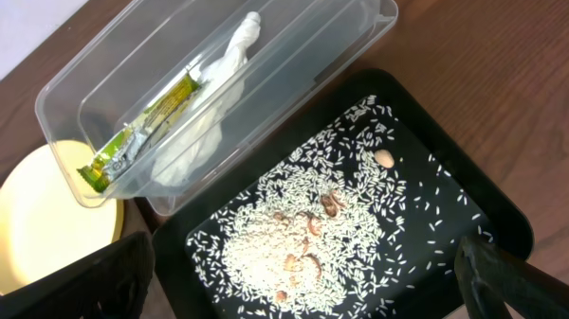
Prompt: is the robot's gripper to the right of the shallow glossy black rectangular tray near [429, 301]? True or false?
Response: false

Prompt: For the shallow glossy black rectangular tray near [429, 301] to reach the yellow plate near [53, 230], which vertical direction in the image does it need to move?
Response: up

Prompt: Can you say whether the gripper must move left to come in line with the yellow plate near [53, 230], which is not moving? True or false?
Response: true

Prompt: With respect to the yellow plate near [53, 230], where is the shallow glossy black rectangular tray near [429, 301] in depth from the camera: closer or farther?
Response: closer

